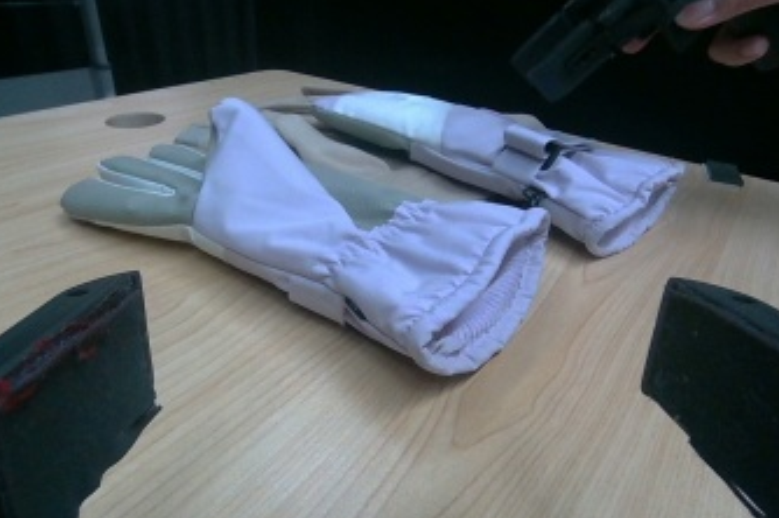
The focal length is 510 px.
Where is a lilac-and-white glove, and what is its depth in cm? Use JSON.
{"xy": [602, 187], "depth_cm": 26.3}
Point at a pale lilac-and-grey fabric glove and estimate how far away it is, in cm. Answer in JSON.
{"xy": [427, 281], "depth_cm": 18.9}
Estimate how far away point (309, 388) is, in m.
0.181
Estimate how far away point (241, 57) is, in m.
0.878
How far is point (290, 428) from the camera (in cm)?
16.6
